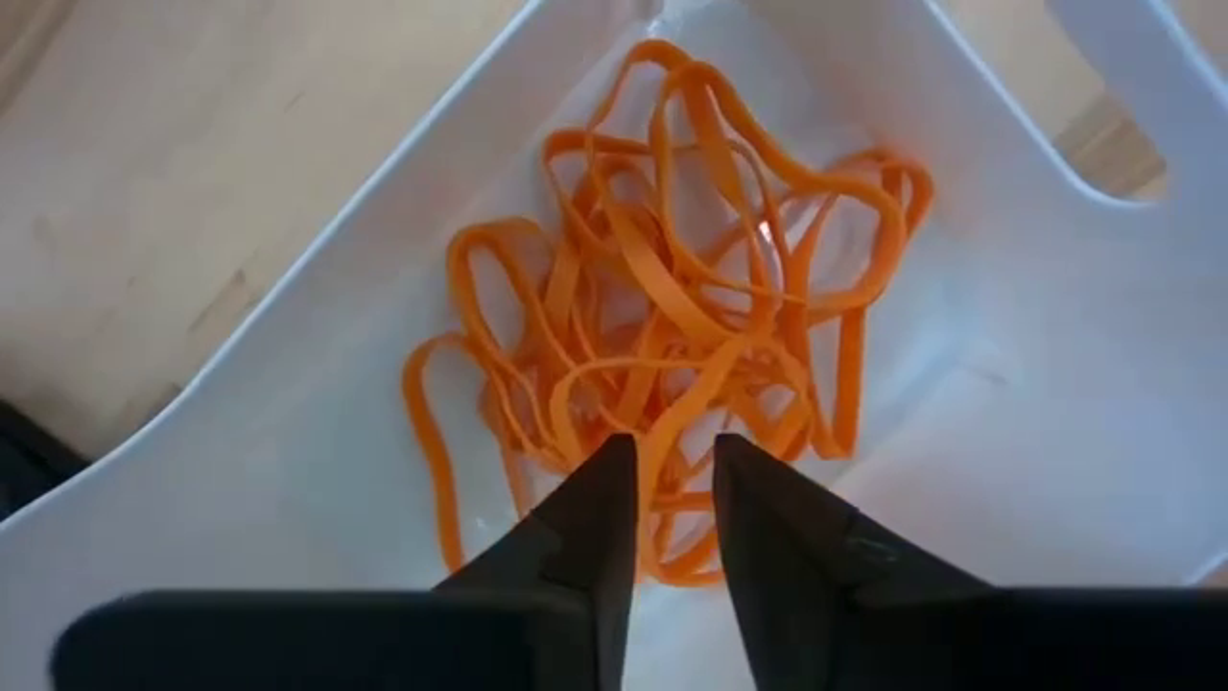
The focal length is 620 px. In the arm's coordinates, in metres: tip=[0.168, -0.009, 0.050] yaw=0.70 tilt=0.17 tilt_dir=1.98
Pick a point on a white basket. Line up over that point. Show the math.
White basket: pixel (1042, 467)
Going straight down, the gripper lands at: (654, 402)
Error right in the image ≈ 0.117 m
Error up in the image ≈ -0.029 m
Image right, in the arm's axes = (cos(yaw), sin(yaw)) = (cos(0.70), sin(0.70)) = (0.765, 0.644)
Image up, in the arm's axes = (-sin(yaw), cos(yaw)) = (-0.644, 0.765)
Move = error right × image right + error up × image up = 0.117 × (0.765, 0.644) + (-0.029) × (-0.644, 0.765) = (0.108, 0.053) m
Goal = tip + move = (0.168, -0.009) + (0.108, 0.053) = (0.276, 0.044) m
Distance to move = √(0.108² + 0.053²) = 0.120 m
Lined up before the move (within 0.02 m)? 0.120 ≥ 0.02, so no
